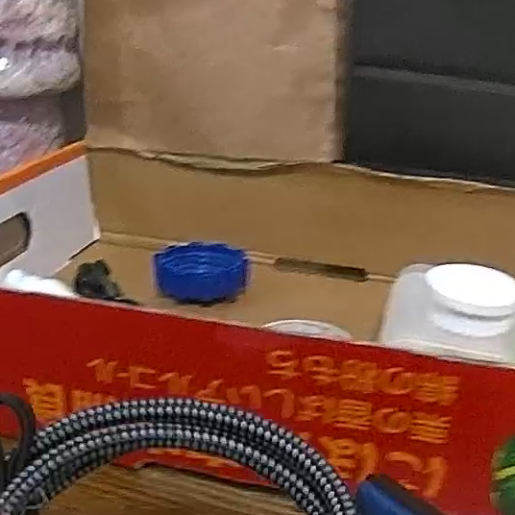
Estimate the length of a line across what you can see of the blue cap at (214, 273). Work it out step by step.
Actual size ~ 5.2 cm
Edges: (155, 273), (248, 273)
Apparent size = 248 - 155 = 93 px
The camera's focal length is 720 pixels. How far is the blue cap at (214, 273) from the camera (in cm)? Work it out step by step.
Distance from the camera = focal length * actual size / apparent size = 720 * 5.2 / 93 = 40.3 cm
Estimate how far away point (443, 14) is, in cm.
39.9
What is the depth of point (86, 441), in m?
0.146
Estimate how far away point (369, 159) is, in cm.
45.1
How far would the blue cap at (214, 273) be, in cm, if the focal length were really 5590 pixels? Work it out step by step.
Distance from the camera = focal length * actual size / apparent size = 5590 * 5.2 / 93 = 312.6 cm
